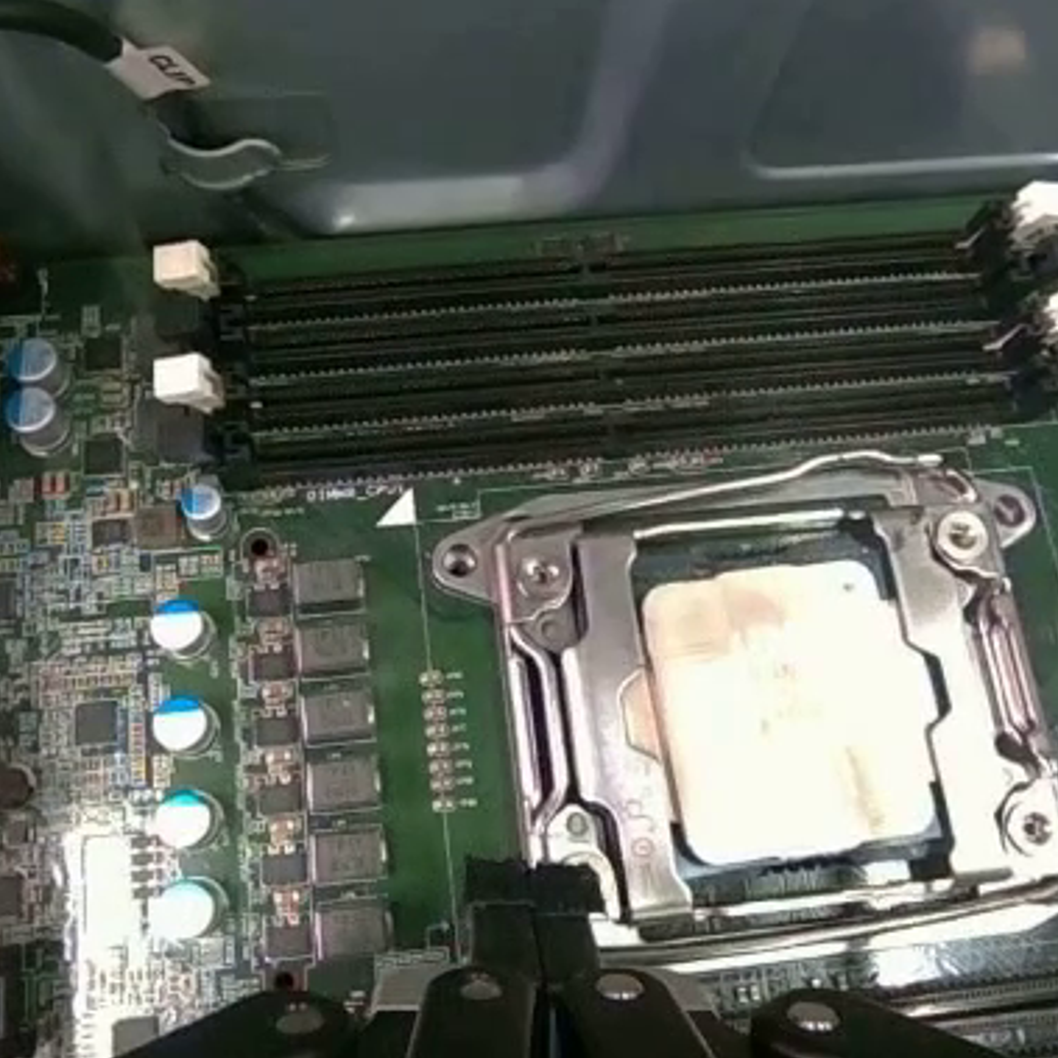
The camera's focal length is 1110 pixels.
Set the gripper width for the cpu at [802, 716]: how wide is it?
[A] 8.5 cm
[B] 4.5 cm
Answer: B
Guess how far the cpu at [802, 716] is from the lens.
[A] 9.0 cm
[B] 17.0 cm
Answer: B
